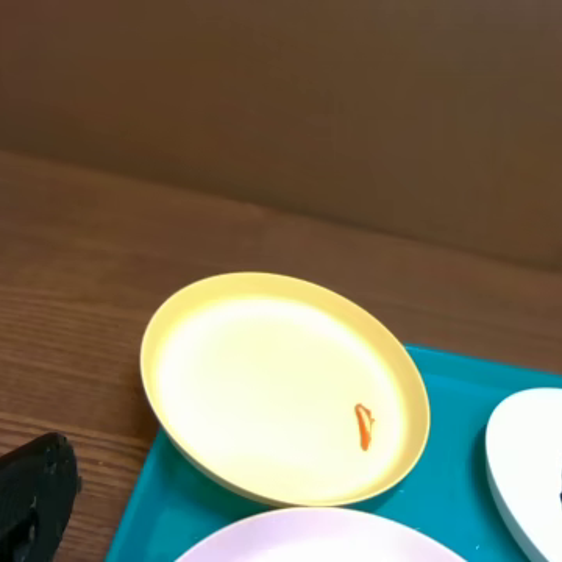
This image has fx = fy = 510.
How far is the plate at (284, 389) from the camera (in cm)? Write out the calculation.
Physical size ≈ 17.7 cm
Opposite edges: (145, 389), (423, 389)
Size in the image = 423 − 145 = 278 px
Depth = focal length × physical size / size in the image = 510 × 17.7 / 278 = 32.5 cm
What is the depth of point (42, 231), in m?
0.452
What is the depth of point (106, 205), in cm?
51.9
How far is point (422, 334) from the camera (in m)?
0.444
